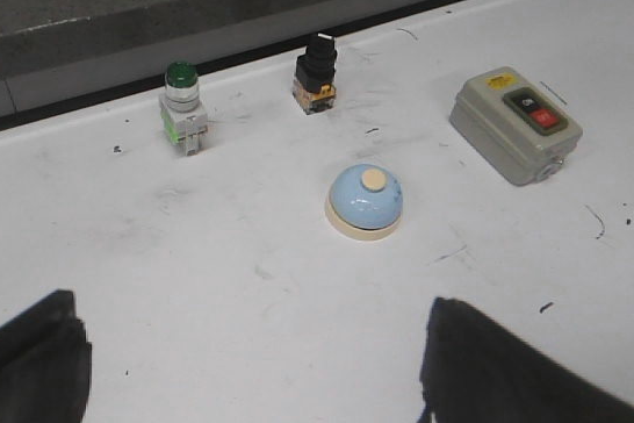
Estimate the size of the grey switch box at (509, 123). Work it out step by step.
Physical span: about 10.9 cm
Edge pixels: (464, 84), (560, 167)
Apparent span = sqrt((560 - 464)^2 + (167 - 84)^2) = 127 px
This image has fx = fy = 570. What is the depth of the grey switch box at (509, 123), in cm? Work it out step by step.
Distance = focal length * physical span / apparent span = 570 * 10.9 / 127 = 48.9 cm
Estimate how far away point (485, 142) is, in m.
0.516
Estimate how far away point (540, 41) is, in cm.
64.2
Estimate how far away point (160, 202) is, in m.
0.468
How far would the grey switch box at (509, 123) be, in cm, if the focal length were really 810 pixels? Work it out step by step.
Distance = focal length * physical span / apparent span = 810 * 10.9 / 127 = 69.5 cm
